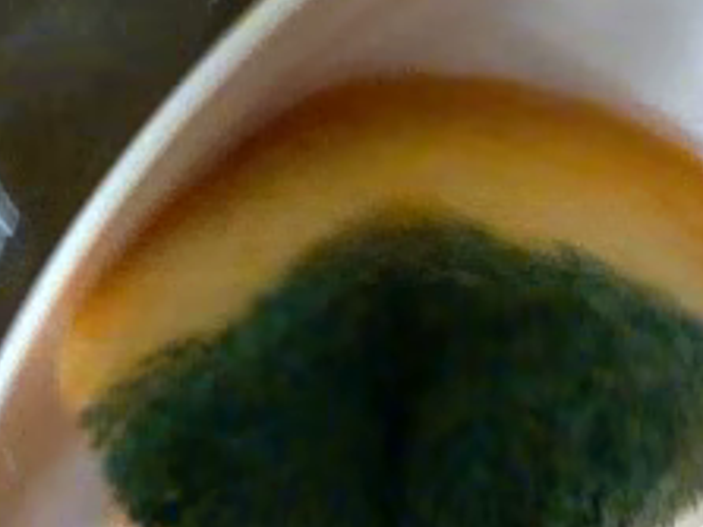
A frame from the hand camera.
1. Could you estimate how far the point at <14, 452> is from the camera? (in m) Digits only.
0.097
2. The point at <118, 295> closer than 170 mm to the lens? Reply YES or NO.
YES
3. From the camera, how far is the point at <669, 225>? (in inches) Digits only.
3.5
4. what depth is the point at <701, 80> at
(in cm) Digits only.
8.6
